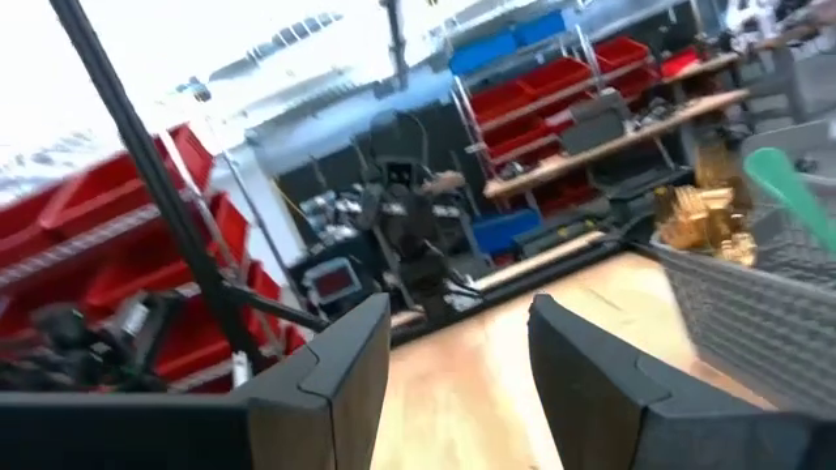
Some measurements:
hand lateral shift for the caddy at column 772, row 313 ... Right by 24.9 cm
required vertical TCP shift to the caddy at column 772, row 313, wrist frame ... Down by 10.3 cm
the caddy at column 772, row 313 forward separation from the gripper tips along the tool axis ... 17.1 cm
